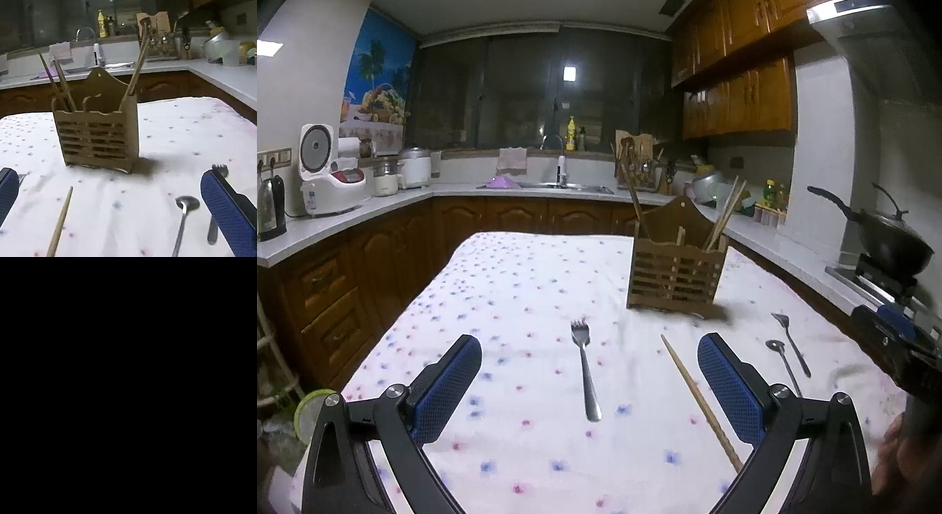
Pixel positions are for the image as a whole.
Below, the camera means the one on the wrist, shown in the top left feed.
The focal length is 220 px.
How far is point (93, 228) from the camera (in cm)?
25.6
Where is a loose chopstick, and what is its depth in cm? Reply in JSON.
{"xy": [54, 243], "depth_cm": 23.2}
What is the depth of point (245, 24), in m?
1.356
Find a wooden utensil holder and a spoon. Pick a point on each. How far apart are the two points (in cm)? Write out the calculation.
Wooden utensil holder: pixel (99, 133), depth ~ 38.1 cm
Spoon: pixel (175, 246), depth ~ 20.6 cm
Gap in the image plane ~ 14.8 cm
Depth gap = 38.1 - 20.6 = 17.5 cm
Total distance = sqrt(gap in the image plane**2 + depth gap**2) = sqrt(14.8**2 + 17.5**2) = 22.9 cm
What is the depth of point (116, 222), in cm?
26.3
